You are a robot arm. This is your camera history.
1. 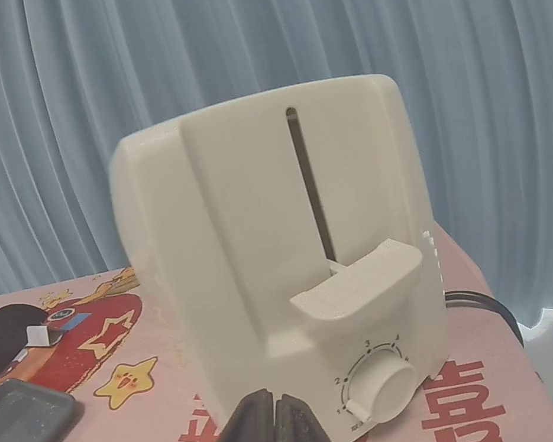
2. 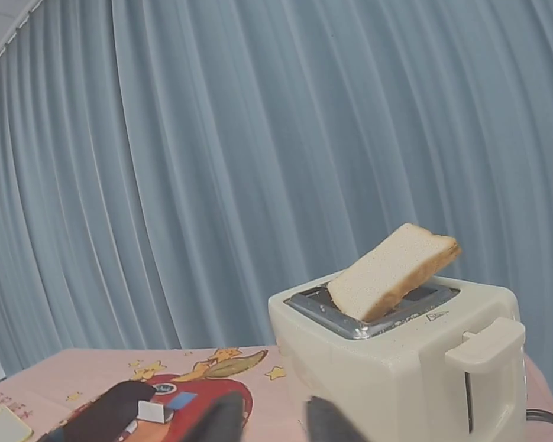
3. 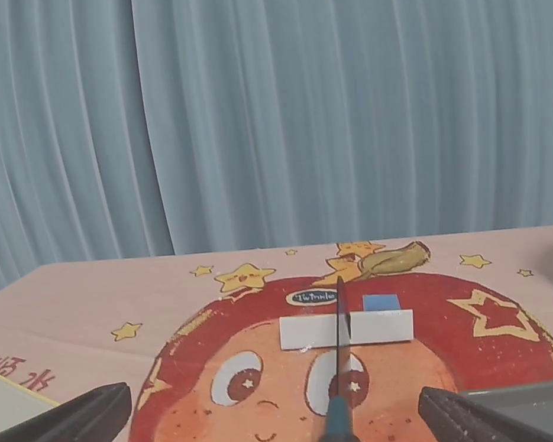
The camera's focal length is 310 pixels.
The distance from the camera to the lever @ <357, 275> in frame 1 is four inches.
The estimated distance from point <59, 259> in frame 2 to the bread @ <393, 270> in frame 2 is seventy-nine inches.
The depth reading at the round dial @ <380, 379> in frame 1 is four inches.
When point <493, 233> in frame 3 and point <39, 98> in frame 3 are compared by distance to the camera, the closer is point <493, 233> in frame 3.
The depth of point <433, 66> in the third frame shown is thirty-two inches.
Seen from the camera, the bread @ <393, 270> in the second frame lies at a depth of nine inches.
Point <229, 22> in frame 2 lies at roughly forty-one inches from the camera.
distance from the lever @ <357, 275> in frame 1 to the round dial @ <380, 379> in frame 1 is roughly two inches
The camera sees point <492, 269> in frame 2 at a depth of thirty-three inches.
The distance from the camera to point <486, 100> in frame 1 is thirty inches.
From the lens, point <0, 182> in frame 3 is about forty-seven inches away.
